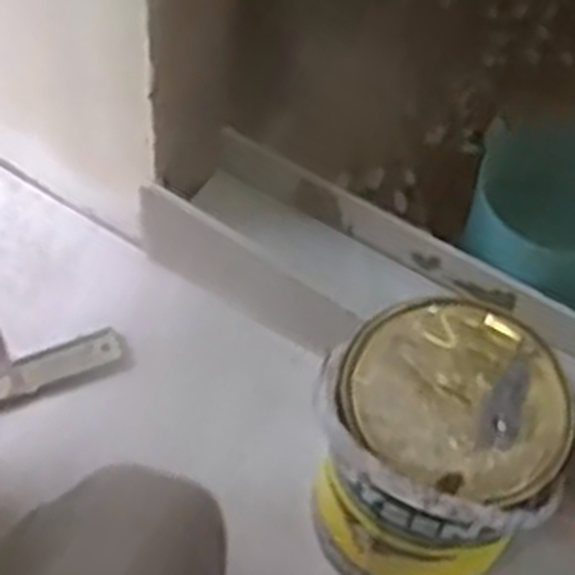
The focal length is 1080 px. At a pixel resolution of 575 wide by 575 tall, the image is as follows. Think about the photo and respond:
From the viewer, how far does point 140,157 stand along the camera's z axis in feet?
2.983

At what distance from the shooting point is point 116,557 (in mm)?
586

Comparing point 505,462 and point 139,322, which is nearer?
point 505,462

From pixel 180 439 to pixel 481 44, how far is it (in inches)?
21.79

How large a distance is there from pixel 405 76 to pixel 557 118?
16.8 centimetres

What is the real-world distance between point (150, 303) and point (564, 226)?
1.242ft

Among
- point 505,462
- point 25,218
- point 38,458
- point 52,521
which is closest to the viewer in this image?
point 52,521

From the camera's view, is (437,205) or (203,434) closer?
(203,434)

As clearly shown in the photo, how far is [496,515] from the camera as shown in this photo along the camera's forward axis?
2.198ft

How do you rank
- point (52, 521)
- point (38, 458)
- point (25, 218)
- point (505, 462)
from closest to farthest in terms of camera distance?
point (52, 521), point (505, 462), point (38, 458), point (25, 218)

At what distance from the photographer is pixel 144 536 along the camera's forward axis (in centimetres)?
59.8

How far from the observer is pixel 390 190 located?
42.55 inches

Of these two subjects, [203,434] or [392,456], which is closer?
[392,456]

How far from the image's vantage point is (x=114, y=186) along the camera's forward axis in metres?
0.963

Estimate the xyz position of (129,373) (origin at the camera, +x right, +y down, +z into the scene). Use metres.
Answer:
(-0.141, 0.077, 0.970)

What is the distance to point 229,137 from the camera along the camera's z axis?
988mm

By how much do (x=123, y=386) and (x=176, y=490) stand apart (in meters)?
0.328

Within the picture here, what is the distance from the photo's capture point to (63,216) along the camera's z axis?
1.047 meters

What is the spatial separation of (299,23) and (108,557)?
2.237 feet

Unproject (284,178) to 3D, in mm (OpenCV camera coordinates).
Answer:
(-3, -98, 972)

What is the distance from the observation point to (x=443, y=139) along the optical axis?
3.678 ft

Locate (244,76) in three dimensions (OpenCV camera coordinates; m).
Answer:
(-0.043, -0.215, 1.100)

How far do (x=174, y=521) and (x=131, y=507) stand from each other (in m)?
0.026
